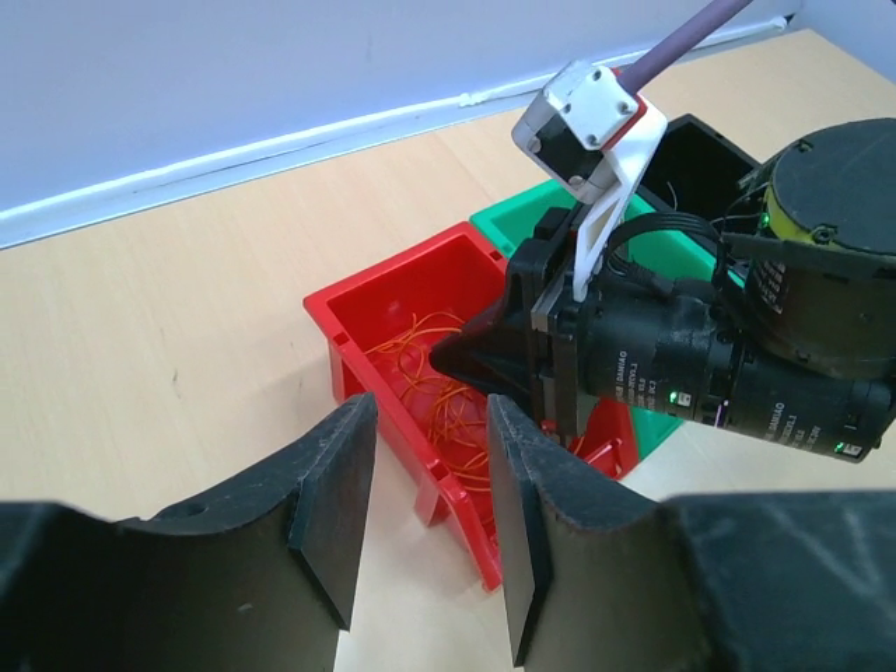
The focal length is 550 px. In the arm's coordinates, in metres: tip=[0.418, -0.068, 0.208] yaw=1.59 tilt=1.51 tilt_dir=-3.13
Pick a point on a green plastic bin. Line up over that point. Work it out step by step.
Green plastic bin: at (667, 252)
Going straight down, the gripper lands at: (409, 573)
Offset right in the image ≈ 0.169 m
Offset up in the image ≈ 0.198 m
Image right, in the arm's axes = (cos(yaw), sin(yaw)) = (cos(1.59), sin(1.59)) = (-0.019, 1.000)
Image up, in the arm's axes = (-sin(yaw), cos(yaw)) = (-1.000, -0.019)
Move = offset right * image right + offset up * image up = 0.169 * (-0.019, 1.000) + 0.198 * (-1.000, -0.019) = (-0.201, 0.165) m
New position = tip + move = (0.418, -0.068) + (-0.201, 0.165) = (0.217, 0.097) m
Length of the move = sqrt((-0.201)^2 + 0.165^2) = 0.260 m
Lined up before the move (within 0.02 m)? 0.260 >= 0.02, so no
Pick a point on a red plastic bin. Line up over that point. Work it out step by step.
Red plastic bin: at (445, 279)
Going straight down, the gripper lands at: (409, 573)
Offset right in the image ≈ 0.015 m
Offset up in the image ≈ 0.167 m
Image right, in the arm's axes = (cos(yaw), sin(yaw)) = (cos(1.59), sin(1.59)) = (-0.019, 1.000)
Image up, in the arm's axes = (-sin(yaw), cos(yaw)) = (-1.000, -0.019)
Move = offset right * image right + offset up * image up = 0.015 * (-0.019, 1.000) + 0.167 * (-1.000, -0.019) = (-0.167, 0.012) m
New position = tip + move = (0.418, -0.068) + (-0.167, 0.012) = (0.251, -0.056) m
Length of the move = sqrt((-0.167)^2 + 0.012^2) = 0.167 m
Lined up before the move (within 0.02 m)? 0.167 >= 0.02, so no
